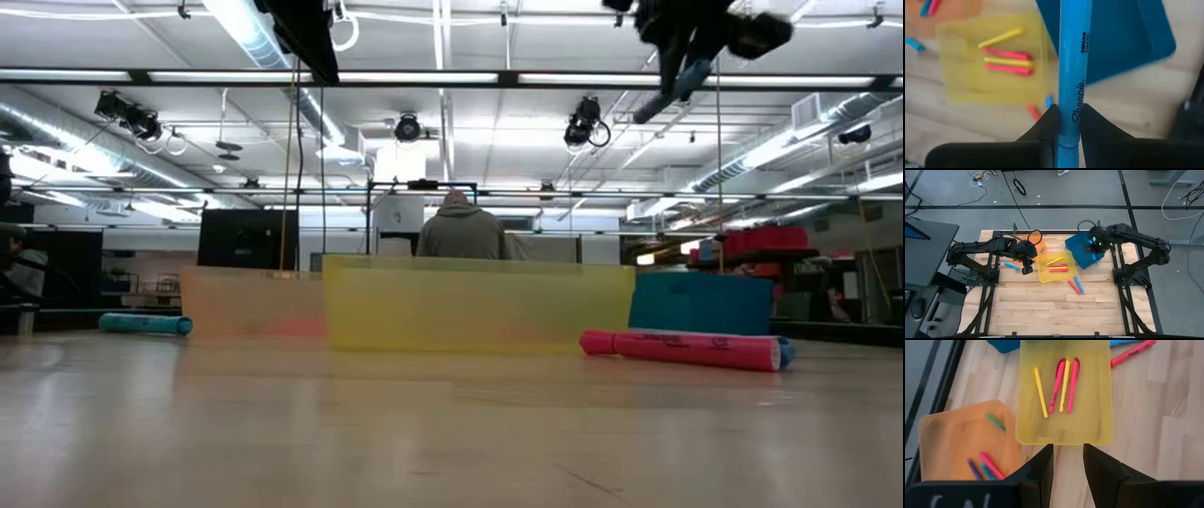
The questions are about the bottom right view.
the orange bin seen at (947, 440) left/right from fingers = Left 277 millimeters.
